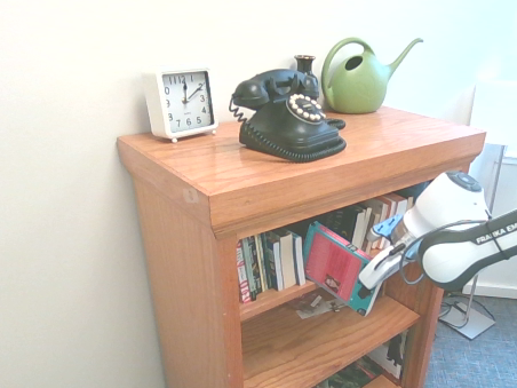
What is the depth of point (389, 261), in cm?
84.4
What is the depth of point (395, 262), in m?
0.849
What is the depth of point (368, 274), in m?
0.861
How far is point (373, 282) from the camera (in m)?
0.860
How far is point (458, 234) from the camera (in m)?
0.708
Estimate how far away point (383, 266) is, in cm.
84.3
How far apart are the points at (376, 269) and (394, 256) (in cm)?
4.1
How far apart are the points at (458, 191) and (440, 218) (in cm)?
5.6
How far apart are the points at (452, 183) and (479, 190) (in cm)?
5.0
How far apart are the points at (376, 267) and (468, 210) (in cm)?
18.7
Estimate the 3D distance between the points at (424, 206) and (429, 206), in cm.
1.0
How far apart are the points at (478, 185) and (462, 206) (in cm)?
4.7
